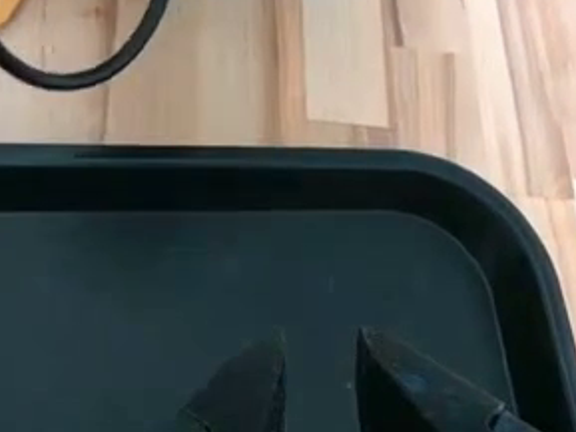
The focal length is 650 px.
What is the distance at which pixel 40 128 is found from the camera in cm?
28.0

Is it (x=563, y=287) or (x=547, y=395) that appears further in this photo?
(x=563, y=287)

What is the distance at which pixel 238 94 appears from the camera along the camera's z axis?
30.9 cm

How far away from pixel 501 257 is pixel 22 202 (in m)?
0.21

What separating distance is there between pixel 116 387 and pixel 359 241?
0.396 ft

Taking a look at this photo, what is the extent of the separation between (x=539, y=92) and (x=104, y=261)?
0.794 feet

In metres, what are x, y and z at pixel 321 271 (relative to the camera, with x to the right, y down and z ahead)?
(0.014, 0.024, 0.280)

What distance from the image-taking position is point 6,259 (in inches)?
9.91

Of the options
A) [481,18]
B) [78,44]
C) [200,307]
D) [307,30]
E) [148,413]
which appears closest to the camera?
[148,413]

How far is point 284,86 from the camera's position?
31.7 centimetres

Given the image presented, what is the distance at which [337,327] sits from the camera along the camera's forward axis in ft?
0.89

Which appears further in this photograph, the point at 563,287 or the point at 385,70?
the point at 385,70

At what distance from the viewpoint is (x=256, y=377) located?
0.08 metres

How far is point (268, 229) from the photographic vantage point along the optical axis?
282 millimetres

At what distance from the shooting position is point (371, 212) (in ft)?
0.97

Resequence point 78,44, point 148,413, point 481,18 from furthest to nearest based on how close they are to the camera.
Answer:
point 481,18 → point 78,44 → point 148,413

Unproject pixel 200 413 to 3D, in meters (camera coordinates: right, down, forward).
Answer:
(-0.010, 0.023, 0.073)

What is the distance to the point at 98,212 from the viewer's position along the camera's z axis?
268 millimetres

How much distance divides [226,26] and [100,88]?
0.07m

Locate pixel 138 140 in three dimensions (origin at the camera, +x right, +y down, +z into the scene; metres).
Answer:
(-0.067, -0.033, 0.288)

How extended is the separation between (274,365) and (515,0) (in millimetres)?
345

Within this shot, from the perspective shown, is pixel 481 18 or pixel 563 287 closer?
pixel 563 287

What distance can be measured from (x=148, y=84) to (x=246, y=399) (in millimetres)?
246
